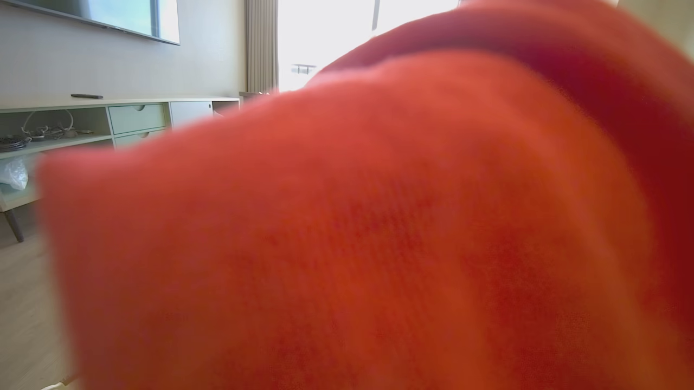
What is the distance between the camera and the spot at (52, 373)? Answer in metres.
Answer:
0.553
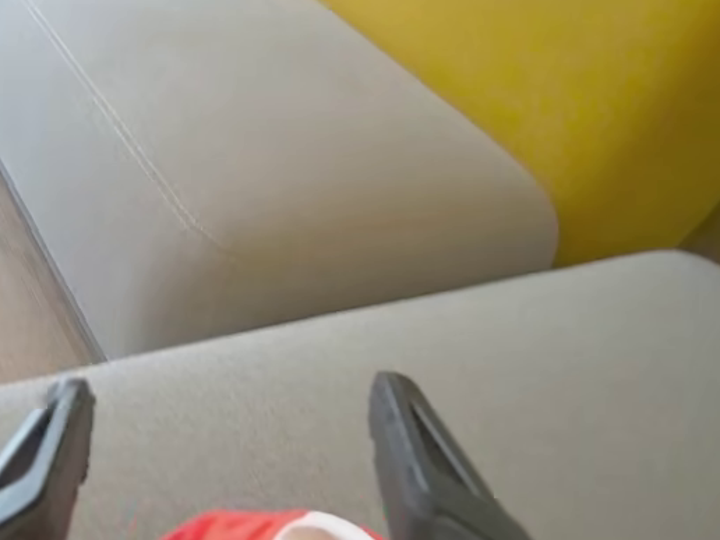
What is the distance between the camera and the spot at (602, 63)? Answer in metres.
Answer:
0.890
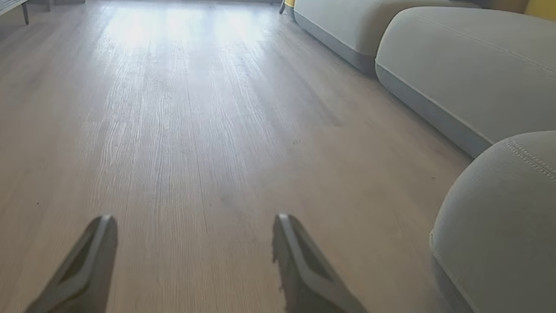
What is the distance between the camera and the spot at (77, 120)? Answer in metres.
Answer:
1.189
